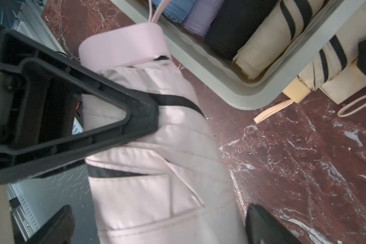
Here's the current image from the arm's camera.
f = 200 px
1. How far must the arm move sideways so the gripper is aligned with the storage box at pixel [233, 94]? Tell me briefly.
It's 71 mm right.
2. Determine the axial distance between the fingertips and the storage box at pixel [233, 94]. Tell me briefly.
About 116 mm, forward only.
